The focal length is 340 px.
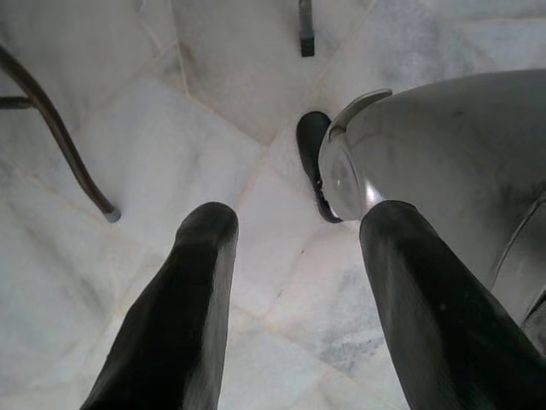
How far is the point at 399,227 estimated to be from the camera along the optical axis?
84 millimetres

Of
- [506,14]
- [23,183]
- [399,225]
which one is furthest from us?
[23,183]

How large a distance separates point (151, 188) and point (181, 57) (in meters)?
0.220

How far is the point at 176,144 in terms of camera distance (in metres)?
0.572

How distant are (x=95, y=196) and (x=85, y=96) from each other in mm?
173

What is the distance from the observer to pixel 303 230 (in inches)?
23.04

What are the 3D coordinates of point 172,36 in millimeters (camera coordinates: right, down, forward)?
(-162, -275, 542)

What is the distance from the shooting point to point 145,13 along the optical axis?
1.763 ft

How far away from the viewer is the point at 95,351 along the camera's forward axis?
65.0 cm

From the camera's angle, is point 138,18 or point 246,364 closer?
point 138,18

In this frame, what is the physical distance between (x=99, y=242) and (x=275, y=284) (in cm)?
32.1

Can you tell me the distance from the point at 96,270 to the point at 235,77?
419 millimetres

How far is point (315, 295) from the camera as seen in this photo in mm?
603

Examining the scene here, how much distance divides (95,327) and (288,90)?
55.4 centimetres

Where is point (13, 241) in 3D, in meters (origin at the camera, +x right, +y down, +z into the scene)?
(-0.475, 0.059, 0.618)

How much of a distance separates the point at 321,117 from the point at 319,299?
1.017 feet

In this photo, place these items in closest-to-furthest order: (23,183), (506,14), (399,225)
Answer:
(399,225) < (506,14) < (23,183)

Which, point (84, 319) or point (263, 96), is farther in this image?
point (84, 319)

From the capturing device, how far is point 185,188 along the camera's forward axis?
0.583m

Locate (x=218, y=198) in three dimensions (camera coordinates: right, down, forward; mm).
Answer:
(-94, -17, 584)

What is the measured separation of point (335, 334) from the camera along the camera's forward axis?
0.614 meters

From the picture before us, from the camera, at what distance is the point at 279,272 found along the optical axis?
0.600 metres

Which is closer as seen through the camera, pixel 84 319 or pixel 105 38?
pixel 105 38
